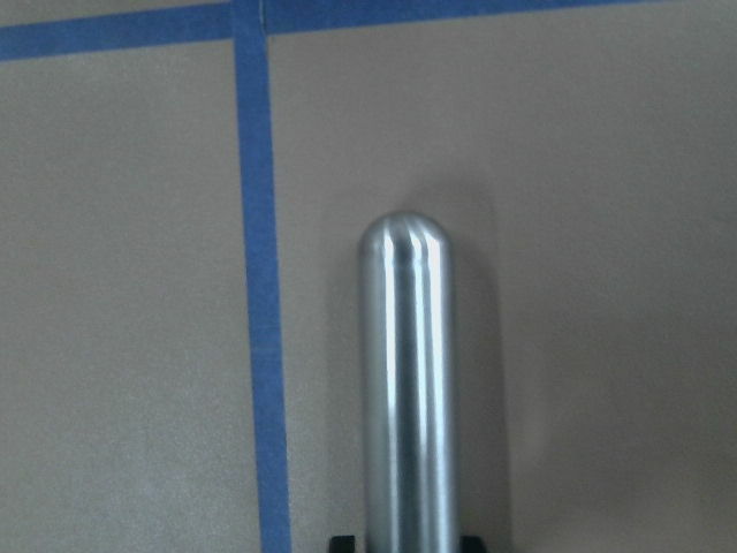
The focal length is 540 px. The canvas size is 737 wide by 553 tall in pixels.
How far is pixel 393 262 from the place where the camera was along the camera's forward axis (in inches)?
5.20

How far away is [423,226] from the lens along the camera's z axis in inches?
5.25

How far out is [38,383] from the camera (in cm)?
17.5

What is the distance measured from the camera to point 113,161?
0.160 metres

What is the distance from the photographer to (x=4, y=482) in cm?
18.2

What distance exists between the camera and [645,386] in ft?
0.463

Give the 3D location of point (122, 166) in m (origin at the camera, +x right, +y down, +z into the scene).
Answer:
(-0.074, -0.034, 0.160)

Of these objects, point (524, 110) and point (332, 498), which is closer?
point (524, 110)

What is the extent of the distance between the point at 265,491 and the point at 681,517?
118 millimetres

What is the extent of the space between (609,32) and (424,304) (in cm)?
8.1

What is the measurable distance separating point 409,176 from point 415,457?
0.239 ft

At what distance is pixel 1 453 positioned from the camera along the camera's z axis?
18.1 centimetres

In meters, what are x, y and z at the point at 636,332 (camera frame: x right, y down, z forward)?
(0.070, 0.014, 0.140)

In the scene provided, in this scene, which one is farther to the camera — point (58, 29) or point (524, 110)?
point (58, 29)

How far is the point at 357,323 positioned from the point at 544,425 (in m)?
0.059

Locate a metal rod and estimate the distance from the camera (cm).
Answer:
(409,381), 13.2 cm

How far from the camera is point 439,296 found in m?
0.133
